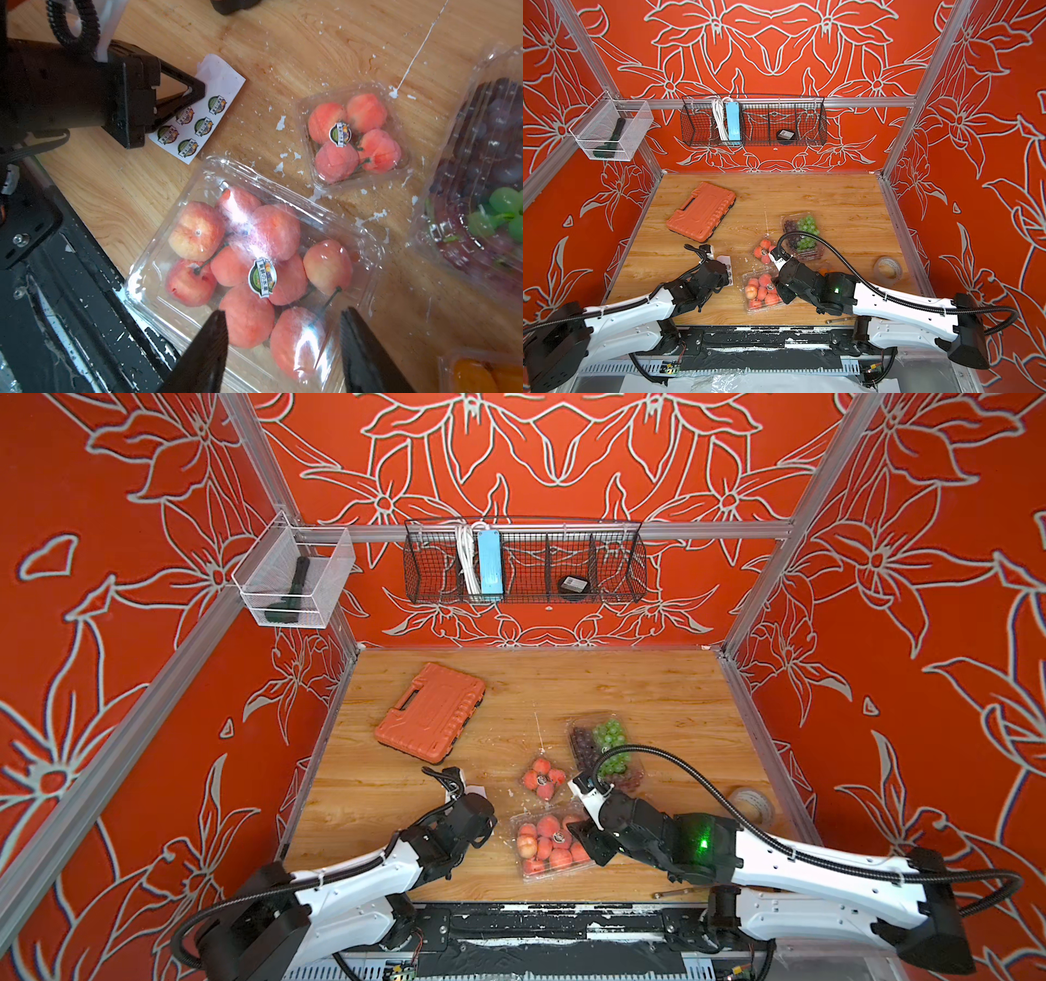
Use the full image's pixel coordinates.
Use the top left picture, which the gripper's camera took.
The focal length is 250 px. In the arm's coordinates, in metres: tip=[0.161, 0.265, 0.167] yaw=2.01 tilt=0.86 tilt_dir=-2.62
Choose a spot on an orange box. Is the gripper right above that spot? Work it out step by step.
Orange box: pixel (498, 384)
Spot straight below the gripper: (300, 305)
Gap right in the image ≈ 0.146 m
Gap up in the image ≈ -0.047 m
Image right, in the arm's axes = (cos(yaw), sin(yaw)) = (cos(2.01), sin(2.01)) = (-0.425, 0.905)
Image up, in the arm's axes = (-sin(yaw), cos(yaw)) = (-0.905, -0.425)
Move = gap right × image right + gap up × image up = 0.146 × (-0.425, 0.905) + (-0.047) × (-0.905, -0.425) = (-0.020, 0.152) m
Target = tip + move = (0.161, 0.265) + (-0.020, 0.152) = (0.141, 0.417) m
Length of the move = √((-0.020)² + 0.152²) = 0.153 m
Lined up (within 0.02 m)? 0.153 ≥ 0.02, so no
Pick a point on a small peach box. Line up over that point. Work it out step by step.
Small peach box: pixel (353, 135)
Spot straight below the gripper: (300, 305)
Gap right in the image ≈ 0.056 m
Gap up in the image ≈ 0.144 m
Image right, in the arm's axes = (cos(yaw), sin(yaw)) = (cos(2.01), sin(2.01)) = (-0.425, 0.905)
Image up, in the arm's axes = (-sin(yaw), cos(yaw)) = (-0.905, -0.425)
Move = gap right × image right + gap up × image up = 0.056 × (-0.425, 0.905) + 0.144 × (-0.905, -0.425) = (-0.154, -0.011) m
Target = tip + move = (0.161, 0.265) + (-0.154, -0.011) = (0.007, 0.254) m
Length of the move = √((-0.154)² + (-0.011)²) = 0.154 m
Lined up to begin with (within 0.02 m)? 0.154 ≥ 0.02, so no
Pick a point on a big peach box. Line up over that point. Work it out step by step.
Big peach box: pixel (244, 256)
Spot straight below the gripper: (300, 305)
Gap right in the image ≈ -0.041 m
Gap up in the image ≈ 0.033 m
Image right, in the arm's axes = (cos(yaw), sin(yaw)) = (cos(2.01), sin(2.01)) = (-0.425, 0.905)
Image up, in the arm's axes = (-sin(yaw), cos(yaw)) = (-0.905, -0.425)
Move = gap right × image right + gap up × image up = -0.041 × (-0.425, 0.905) + 0.033 × (-0.905, -0.425) = (-0.012, -0.051) m
Target = tip + move = (0.161, 0.265) + (-0.012, -0.051) = (0.149, 0.214) m
Length of the move = √((-0.012)² + (-0.051)²) = 0.052 m
Lined up to begin with (within 0.02 m)? 0.052 ≥ 0.02, so no
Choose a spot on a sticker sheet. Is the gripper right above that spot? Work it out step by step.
Sticker sheet: pixel (222, 77)
Spot straight below the gripper: (300, 305)
Gap right in the image ≈ -0.099 m
Gap up in the image ≈ 0.251 m
Image right, in the arm's axes = (cos(yaw), sin(yaw)) = (cos(2.01), sin(2.01)) = (-0.425, 0.905)
Image up, in the arm's axes = (-sin(yaw), cos(yaw)) = (-0.905, -0.425)
Move = gap right × image right + gap up × image up = -0.099 × (-0.425, 0.905) + 0.251 × (-0.905, -0.425) = (-0.185, -0.196) m
Target = tip + move = (0.161, 0.265) + (-0.185, -0.196) = (-0.024, 0.069) m
Length of the move = √((-0.185)² + (-0.196)²) = 0.270 m
Lined up (within 0.02 m)? 0.270 ≥ 0.02, so no
